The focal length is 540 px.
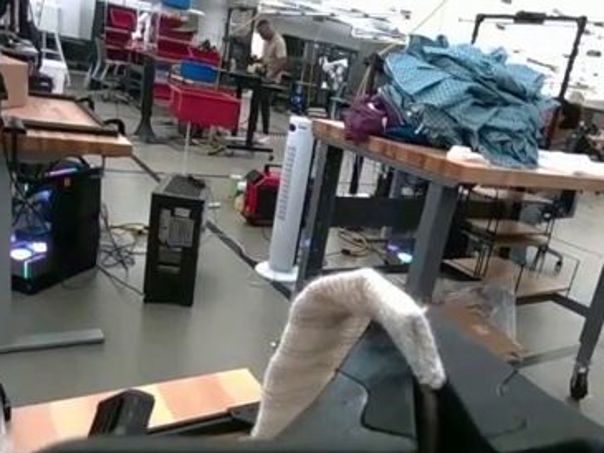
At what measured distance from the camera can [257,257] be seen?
344.9cm

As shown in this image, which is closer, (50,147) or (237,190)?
(50,147)

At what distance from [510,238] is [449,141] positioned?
102.3cm

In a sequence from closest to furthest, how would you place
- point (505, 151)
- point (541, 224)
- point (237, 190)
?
point (505, 151) → point (541, 224) → point (237, 190)

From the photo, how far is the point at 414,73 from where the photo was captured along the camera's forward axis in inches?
67.57

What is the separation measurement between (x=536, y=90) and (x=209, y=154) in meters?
4.265

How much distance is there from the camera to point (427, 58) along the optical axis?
1.748 m

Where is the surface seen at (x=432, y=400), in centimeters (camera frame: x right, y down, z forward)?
(1.9, 2.6, 7.6)

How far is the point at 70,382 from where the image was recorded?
196.3 cm

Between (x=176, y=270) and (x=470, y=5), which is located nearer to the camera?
(x=176, y=270)

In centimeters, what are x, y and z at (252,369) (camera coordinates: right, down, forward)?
(-20.0, 58.8, 221.0)

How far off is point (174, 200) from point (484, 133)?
59.70 inches

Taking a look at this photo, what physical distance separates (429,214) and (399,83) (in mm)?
483

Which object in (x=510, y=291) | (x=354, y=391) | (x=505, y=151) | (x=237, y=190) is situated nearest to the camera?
(x=354, y=391)

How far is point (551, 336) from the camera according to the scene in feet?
9.645

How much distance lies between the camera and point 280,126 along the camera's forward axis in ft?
19.173

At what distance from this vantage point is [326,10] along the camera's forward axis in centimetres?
544.3

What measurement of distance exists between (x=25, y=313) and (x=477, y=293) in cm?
191.1

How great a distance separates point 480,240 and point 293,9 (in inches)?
155.01

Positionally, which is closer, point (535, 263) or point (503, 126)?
point (503, 126)

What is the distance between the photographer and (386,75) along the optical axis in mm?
1841

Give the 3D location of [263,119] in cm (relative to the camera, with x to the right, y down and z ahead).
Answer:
(-38.2, -111.0, 566.5)

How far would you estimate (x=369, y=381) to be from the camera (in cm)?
7.0
